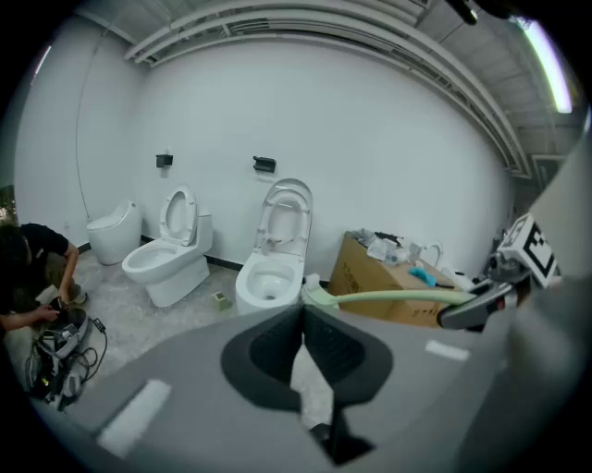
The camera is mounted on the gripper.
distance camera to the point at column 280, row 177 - 44.3 inches
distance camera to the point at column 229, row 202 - 46.8 inches
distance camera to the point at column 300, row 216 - 39.5 inches
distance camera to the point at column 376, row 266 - 25.9 inches
